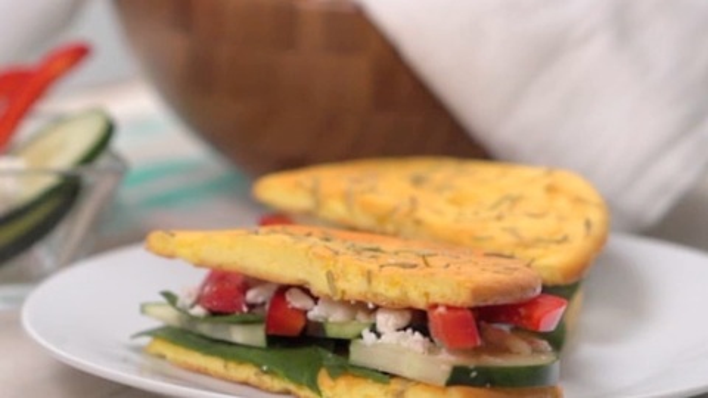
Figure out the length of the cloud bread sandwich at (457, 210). Approximately 11.2 cm.
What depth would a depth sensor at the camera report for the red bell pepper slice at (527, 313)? Approximately 54.3 cm.
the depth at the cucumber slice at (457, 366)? Approximately 52.8 cm.
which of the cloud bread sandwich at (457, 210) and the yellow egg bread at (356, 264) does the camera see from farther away The cloud bread sandwich.
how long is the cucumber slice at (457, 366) Approximately 5.3 cm.
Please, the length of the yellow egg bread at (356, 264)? Approximately 10.3 cm.
